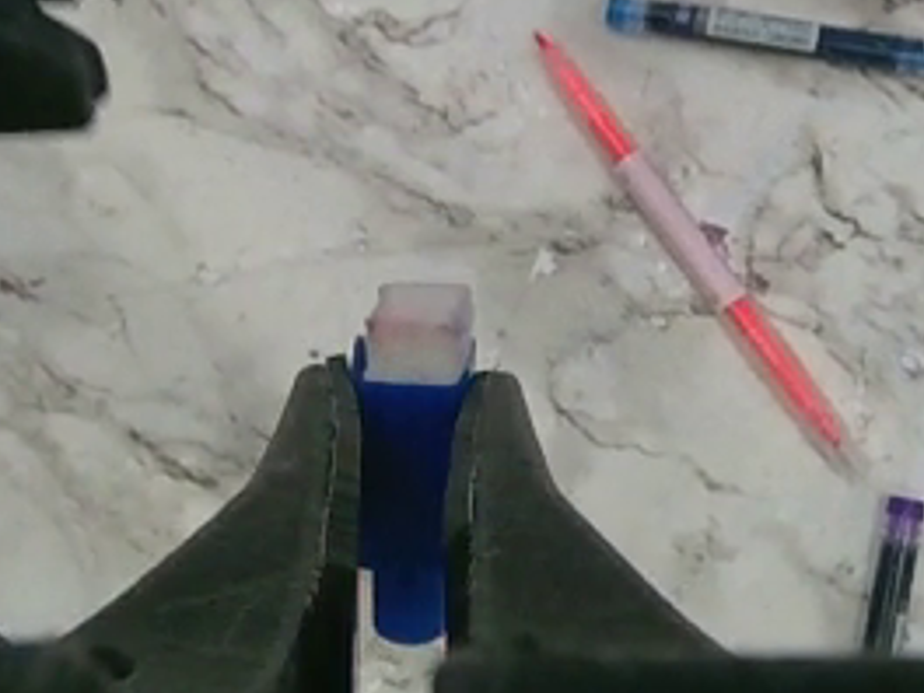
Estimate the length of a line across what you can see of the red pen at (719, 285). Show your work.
Physical size: about 13.6 cm
Edge pixels: (540, 51), (845, 451)
Apparent size = sqrt((845 - 540)^2 + (451 - 51)^2) = 503 px
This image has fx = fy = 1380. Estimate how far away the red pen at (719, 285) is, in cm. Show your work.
Distance = focal length * physical size / apparent size = 1380 * 13.6 / 503 = 37.3 cm
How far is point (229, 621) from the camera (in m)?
0.08
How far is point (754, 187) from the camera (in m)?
0.37
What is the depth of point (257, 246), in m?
0.39
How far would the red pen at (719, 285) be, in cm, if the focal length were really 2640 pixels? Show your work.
Distance = focal length * physical size / apparent size = 2640 * 13.6 / 503 = 71.4 cm
